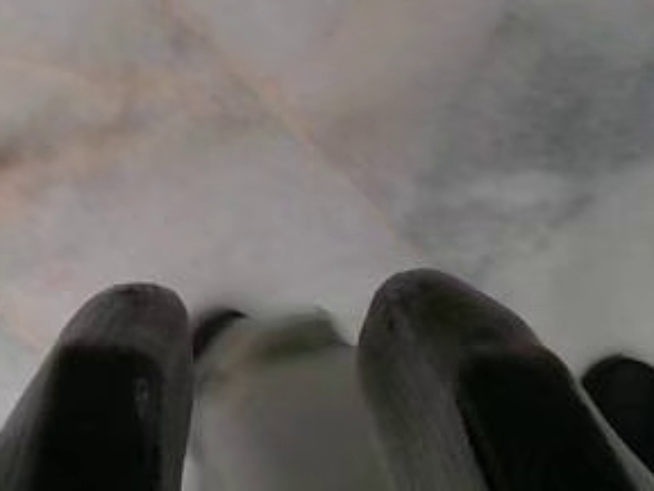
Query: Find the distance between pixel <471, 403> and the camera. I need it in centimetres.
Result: Roughly 7.3 cm.
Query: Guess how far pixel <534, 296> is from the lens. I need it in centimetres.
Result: About 68.4 cm.
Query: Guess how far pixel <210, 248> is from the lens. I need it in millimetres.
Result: 650 mm.
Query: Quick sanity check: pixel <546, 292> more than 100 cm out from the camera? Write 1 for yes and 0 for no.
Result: 0
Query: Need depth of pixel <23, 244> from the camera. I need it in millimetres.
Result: About 632 mm from the camera.
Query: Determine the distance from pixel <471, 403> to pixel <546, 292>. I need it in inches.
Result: It comes to 24.7 in.
